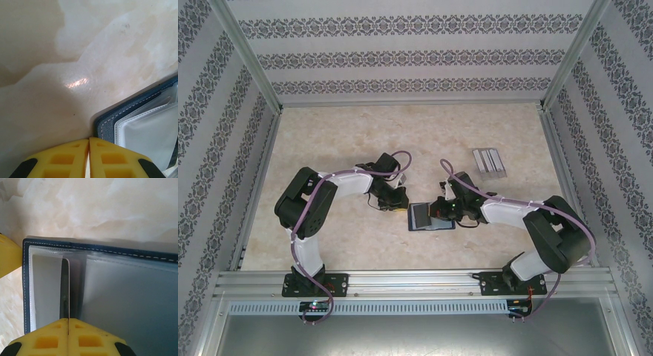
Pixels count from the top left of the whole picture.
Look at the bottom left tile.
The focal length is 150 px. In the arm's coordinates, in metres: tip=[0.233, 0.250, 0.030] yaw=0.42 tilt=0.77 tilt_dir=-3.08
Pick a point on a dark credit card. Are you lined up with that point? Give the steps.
Dark credit card: pixel (64, 291)
Where the gripper would land if lowered straight down: (86, 314)
Offset right in the image: about -0.014 m
Offset up in the image: about 0.017 m
Image right, in the arm's axes = (cos(yaw), sin(yaw)) = (cos(0.42), sin(0.42)) = (0.913, 0.408)
Image up, in the arm's axes = (-sin(yaw), cos(yaw)) = (-0.408, 0.913)
Move = offset right * image right + offset up * image up = -0.014 * (0.913, 0.408) + 0.017 * (-0.408, 0.913) = (-0.020, 0.010) m
New position = tip + move = (0.233, 0.250) + (-0.020, 0.010) = (0.213, 0.260) m
Length of the move = sqrt((-0.020)^2 + 0.010^2) = 0.022 m
Lined up (within 0.02 m)? 0.022 >= 0.02, so no
